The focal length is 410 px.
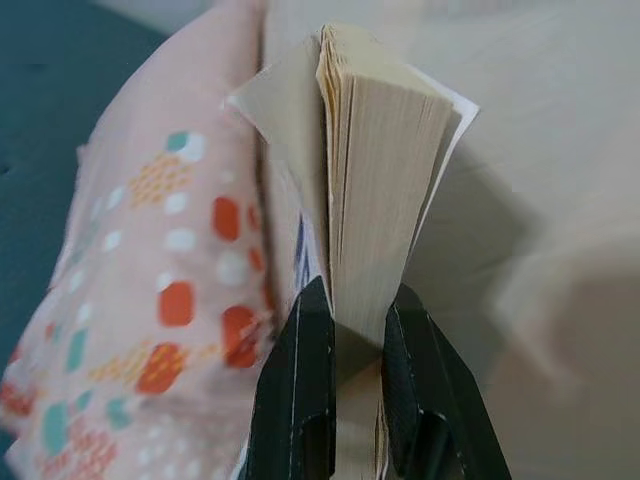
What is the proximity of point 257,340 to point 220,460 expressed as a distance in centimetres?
7.5

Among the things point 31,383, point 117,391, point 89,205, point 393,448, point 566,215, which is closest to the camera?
point 393,448

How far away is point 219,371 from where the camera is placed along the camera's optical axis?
252mm

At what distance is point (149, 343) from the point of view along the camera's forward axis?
10.20 inches

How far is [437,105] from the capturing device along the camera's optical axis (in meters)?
0.079

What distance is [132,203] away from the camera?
1.087 ft

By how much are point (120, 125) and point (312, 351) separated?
1.500ft

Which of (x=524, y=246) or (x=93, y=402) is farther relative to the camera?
(x=93, y=402)

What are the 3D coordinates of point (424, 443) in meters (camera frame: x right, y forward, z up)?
(0.019, 0.071, -0.036)

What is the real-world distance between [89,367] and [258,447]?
0.249 m

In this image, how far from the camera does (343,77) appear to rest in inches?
2.92

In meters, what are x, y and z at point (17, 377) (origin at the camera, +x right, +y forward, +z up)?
(-0.262, 0.355, -0.122)

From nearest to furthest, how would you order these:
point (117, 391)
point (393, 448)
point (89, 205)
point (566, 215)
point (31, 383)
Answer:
point (393, 448) < point (566, 215) < point (117, 391) < point (31, 383) < point (89, 205)

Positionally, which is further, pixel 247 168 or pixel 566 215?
pixel 247 168

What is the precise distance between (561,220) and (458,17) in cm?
13.8

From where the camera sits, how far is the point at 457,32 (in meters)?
0.222

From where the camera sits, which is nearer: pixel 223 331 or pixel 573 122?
pixel 573 122

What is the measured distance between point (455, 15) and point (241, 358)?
242mm

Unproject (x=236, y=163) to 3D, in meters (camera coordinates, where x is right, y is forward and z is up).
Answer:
(-0.072, 0.358, 0.065)

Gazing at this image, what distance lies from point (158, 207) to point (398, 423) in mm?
283

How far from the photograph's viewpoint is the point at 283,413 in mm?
67

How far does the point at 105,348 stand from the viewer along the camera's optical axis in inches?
10.43

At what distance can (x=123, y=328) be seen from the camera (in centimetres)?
26.8
